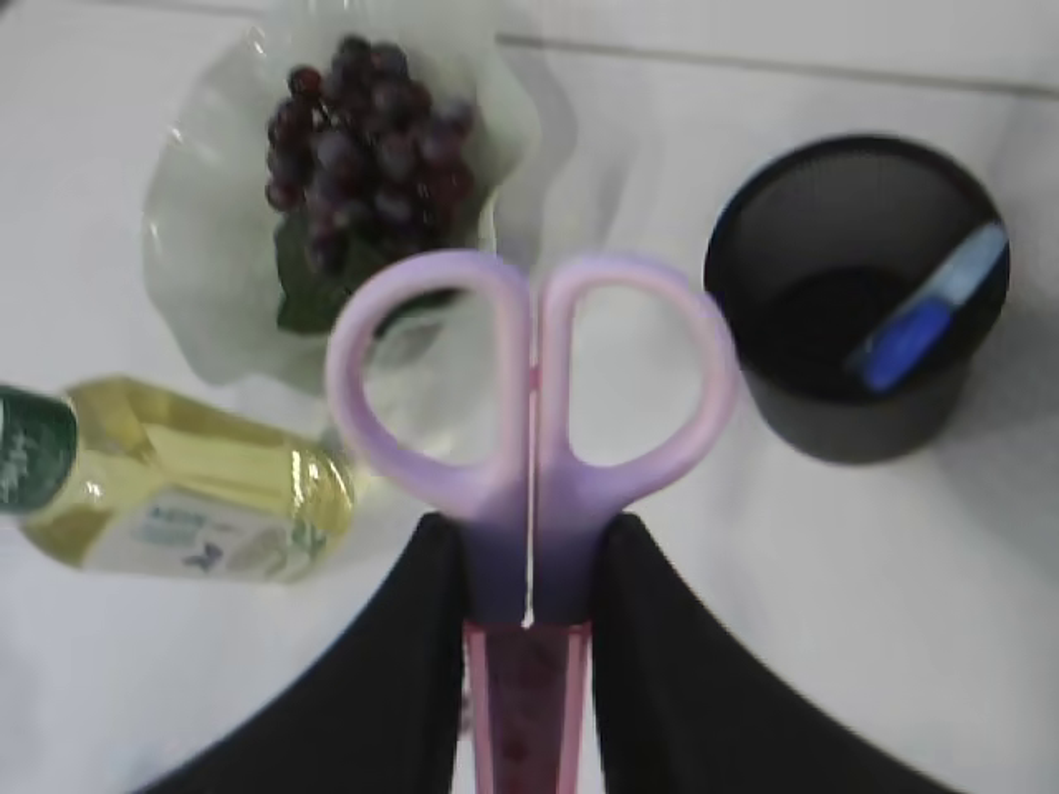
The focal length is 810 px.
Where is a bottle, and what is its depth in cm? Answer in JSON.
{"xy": [126, 475], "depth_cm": 28.6}
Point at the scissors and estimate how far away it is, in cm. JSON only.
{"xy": [520, 536], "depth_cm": 10.9}
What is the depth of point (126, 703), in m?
0.422
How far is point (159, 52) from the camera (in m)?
0.557
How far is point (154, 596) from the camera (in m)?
0.434
